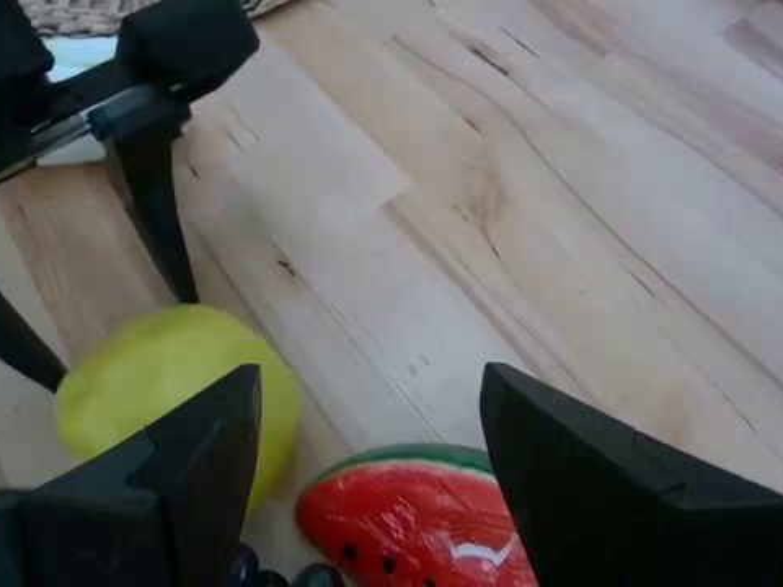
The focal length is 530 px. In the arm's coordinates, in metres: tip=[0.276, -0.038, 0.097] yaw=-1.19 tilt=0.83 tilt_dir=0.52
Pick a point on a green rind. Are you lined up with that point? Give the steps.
Green rind: pixel (446, 455)
Where the gripper would land if it went straight down: (392, 450)
Offset right in the picture: about 0.017 m
Offset up in the picture: about -0.003 m
Picture right, in the arm's axes = (cos(yaw), sin(yaw)) = (cos(-1.19), sin(-1.19)) = (0.372, -0.928)
Picture up, in the arm's axes = (-sin(yaw), cos(yaw)) = (0.928, 0.372)
Move = offset right * picture right + offset up * picture up = 0.017 * (0.372, -0.928) + (-0.003) * (0.928, 0.372) = (0.004, -0.017) m
Goal = tip + move = (0.276, -0.038) + (0.004, -0.017) = (0.280, -0.055) m
Distance to move = sqrt(0.004^2 + (-0.017)^2) = 0.017 m
Lined up (within 0.02 m)? 0.017 < 0.02, so yes
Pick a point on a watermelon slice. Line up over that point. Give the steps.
Watermelon slice: pixel (403, 516)
Where the gripper would land if it went straight down: (392, 450)
Offset right in the picture: about 0.003 m
Offset up in the picture: about -0.019 m
Picture right, in the arm's axes = (cos(yaw), sin(yaw)) = (cos(-1.19), sin(-1.19)) = (0.372, -0.928)
Picture up, in the arm's axes = (-sin(yaw), cos(yaw)) = (0.928, 0.372)
Move = offset right * picture right + offset up * picture up = 0.003 * (0.372, -0.928) + (-0.019) * (0.928, 0.372) = (-0.017, -0.010) m
Goal = tip + move = (0.276, -0.038) + (-0.017, -0.010) = (0.259, -0.048) m
Distance to move = sqrt((-0.017)^2 + (-0.010)^2) = 0.01972 m
Lined up already (within 0.02 m)? 0.01972 < 0.02, so yes
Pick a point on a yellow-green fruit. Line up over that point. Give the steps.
Yellow-green fruit: pixel (181, 344)
Where the gripper would land if it went straight down: (392, 450)
Offset right in the picture: about -0.062 m
Offset up in the picture: about 0.027 m
Picture right, in the arm's axes = (cos(yaw), sin(yaw)) = (cos(-1.19), sin(-1.19)) = (0.372, -0.928)
Picture up, in the arm's axes = (-sin(yaw), cos(yaw)) = (0.928, 0.372)
Move = offset right * picture right + offset up * picture up = -0.062 * (0.372, -0.928) + 0.027 * (0.928, 0.372) = (0.002, 0.068) m
Goal = tip + move = (0.276, -0.038) + (0.002, 0.068) = (0.278, 0.030) m
Distance to move = sqrt(0.002^2 + 0.068^2) = 0.068 m
Lined up already (within 0.02 m)? 0.068 >= 0.02, so no
